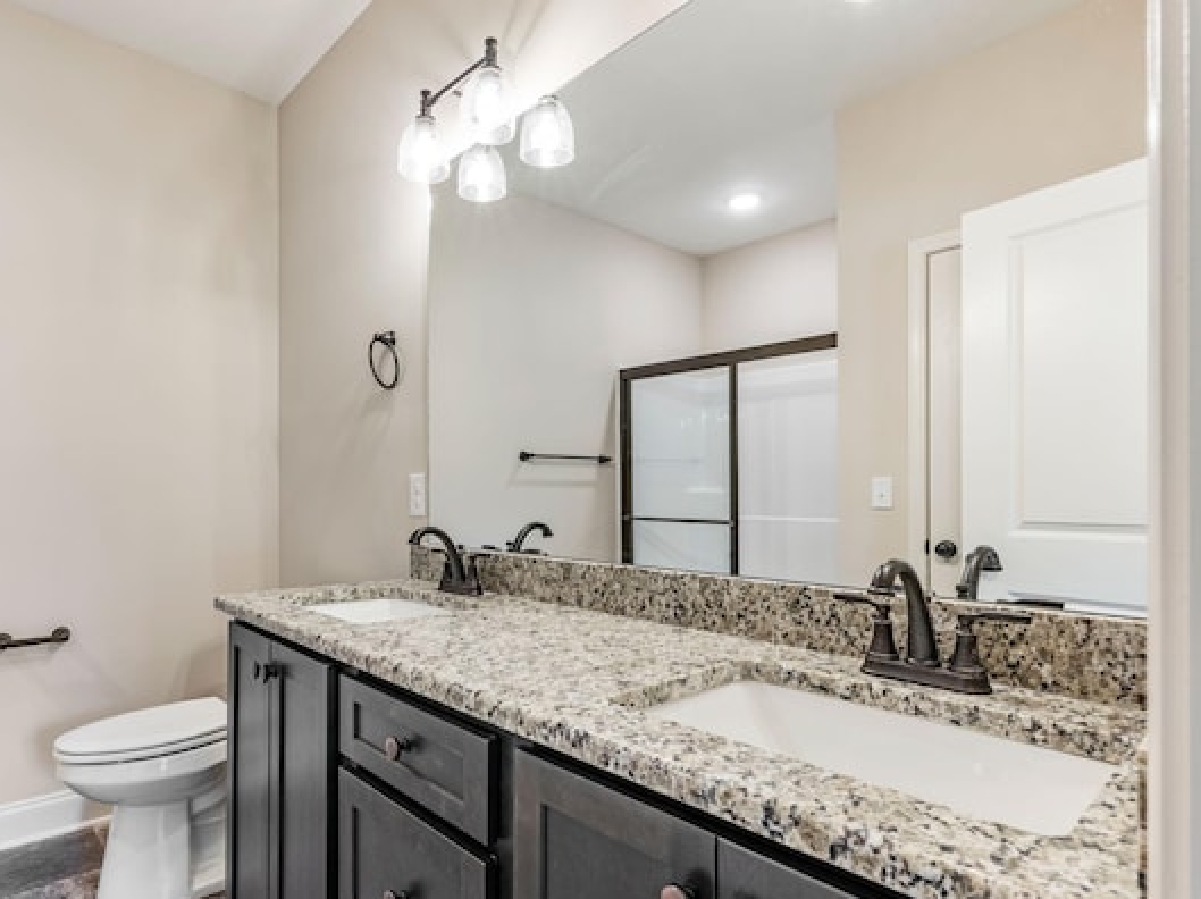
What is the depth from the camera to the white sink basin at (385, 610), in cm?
182.8
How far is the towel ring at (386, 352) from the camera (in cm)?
213.2
